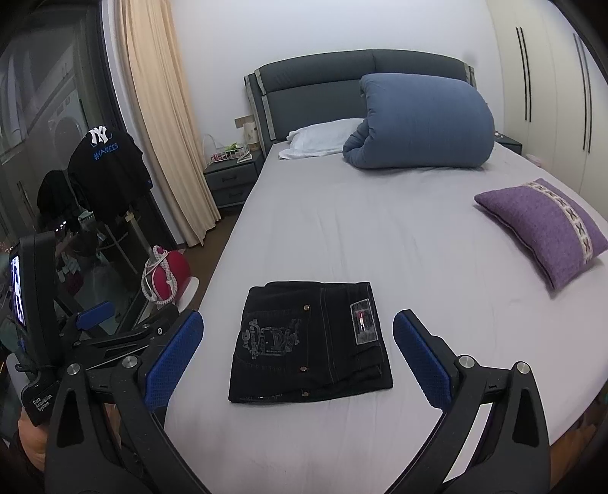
Verify: the dark padded headboard at (315, 83) has smaller depth from the camera than the point at (122, 151). Reply YES or NO. Write "skip" for anything that's not in the picture. -> NO
How far is the point at (220, 349) from where the picture was taken in inches? A rough figure will do. -> I'd say 16in.
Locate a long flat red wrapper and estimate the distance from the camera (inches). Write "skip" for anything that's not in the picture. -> skip
